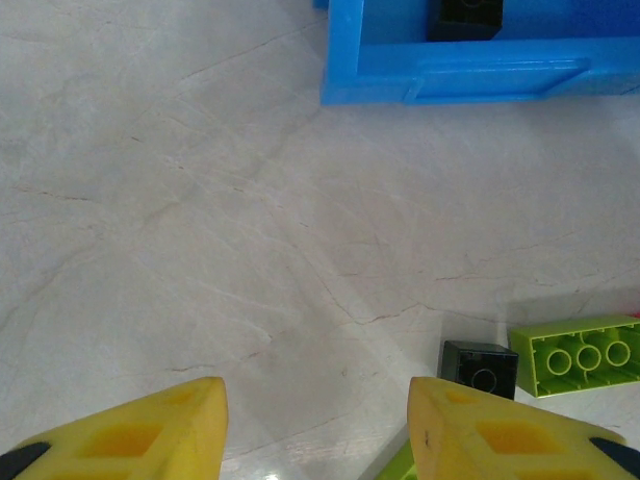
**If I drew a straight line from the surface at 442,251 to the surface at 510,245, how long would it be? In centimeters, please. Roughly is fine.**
4 cm.

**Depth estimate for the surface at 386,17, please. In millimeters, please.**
219 mm.

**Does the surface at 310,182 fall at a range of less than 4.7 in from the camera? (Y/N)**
N.

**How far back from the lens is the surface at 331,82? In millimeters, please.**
170 mm.

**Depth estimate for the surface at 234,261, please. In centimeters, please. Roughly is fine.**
22 cm.

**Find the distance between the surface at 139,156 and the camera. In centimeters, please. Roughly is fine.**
21 cm.

